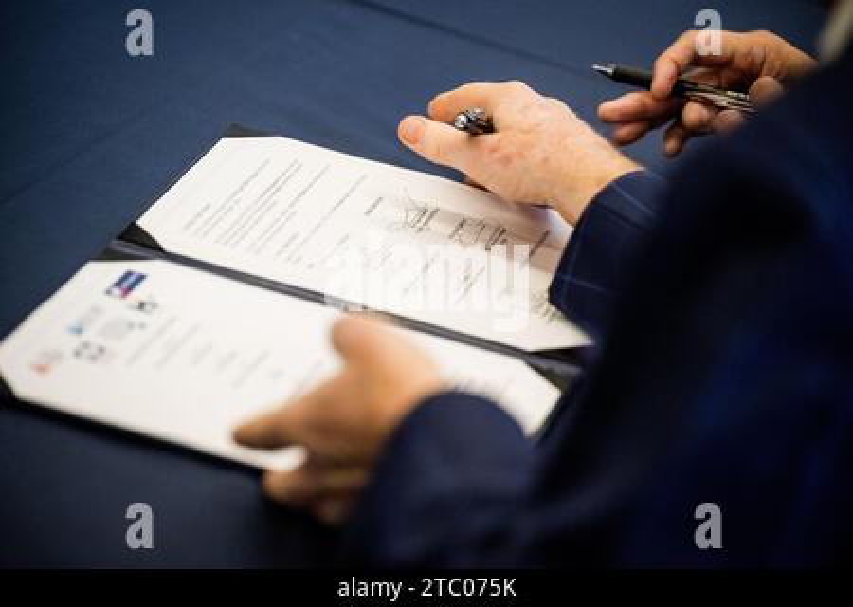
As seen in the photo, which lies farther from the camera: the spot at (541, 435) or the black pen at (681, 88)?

black pen at (681, 88)

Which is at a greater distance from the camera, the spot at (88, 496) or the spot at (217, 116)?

spot at (217, 116)

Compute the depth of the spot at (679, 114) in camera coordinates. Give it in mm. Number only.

1097

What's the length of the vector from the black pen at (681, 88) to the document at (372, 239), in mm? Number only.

274

